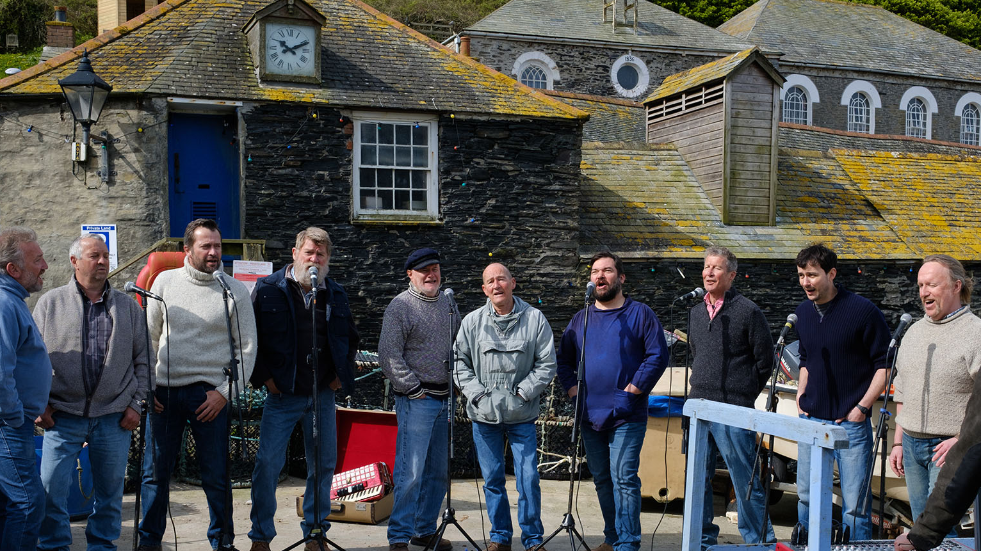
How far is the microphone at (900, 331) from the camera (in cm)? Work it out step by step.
Opposite edges: (909, 313), (892, 347)
Real span parallel to the image plane ≈ 20.0 cm
Apparent span = √((909 − 892)² + (347 − 313)²) = 38 px
Focal length ≈ 990 px
Distance from the camera = focal length × real span ÷ apparent span = 990 × 20.0 ÷ 38 = 521.1 cm
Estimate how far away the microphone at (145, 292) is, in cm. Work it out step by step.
Opposite edges: (123, 288), (162, 298)
Real span parallel to the image plane ≈ 23.8 cm
Apparent span = √((162 − 123)² + (298 − 288)²) = 40 px
Distance from the camera = focal length × real span ÷ apparent span = 990 × 23.8 ÷ 40 = 589.0 cm
